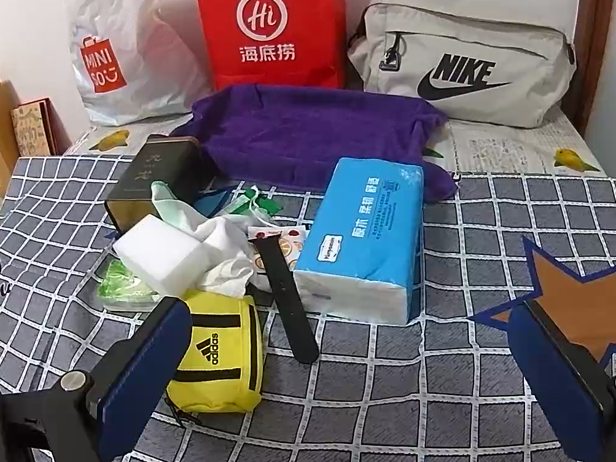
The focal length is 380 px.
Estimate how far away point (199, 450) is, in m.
0.210
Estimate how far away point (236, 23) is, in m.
0.551
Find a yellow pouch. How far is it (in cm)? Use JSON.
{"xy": [220, 372], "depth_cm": 24.6}
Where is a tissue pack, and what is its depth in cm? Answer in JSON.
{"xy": [357, 258], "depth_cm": 28.2}
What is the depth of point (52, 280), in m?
0.320
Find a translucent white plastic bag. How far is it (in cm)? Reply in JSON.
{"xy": [134, 67], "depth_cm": 51.5}
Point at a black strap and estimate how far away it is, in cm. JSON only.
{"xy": [302, 342], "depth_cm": 27.9}
